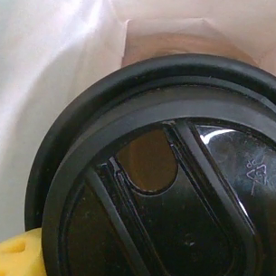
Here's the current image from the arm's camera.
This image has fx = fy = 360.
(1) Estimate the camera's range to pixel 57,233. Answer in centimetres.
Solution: 8.0 centimetres.
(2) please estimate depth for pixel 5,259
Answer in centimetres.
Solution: 8.1 centimetres.
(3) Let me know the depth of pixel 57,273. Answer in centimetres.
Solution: 8.2 centimetres.
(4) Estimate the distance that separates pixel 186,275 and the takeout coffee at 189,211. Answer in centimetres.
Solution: 1.5 centimetres.
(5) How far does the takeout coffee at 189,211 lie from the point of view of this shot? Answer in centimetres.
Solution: 7.8 centimetres.
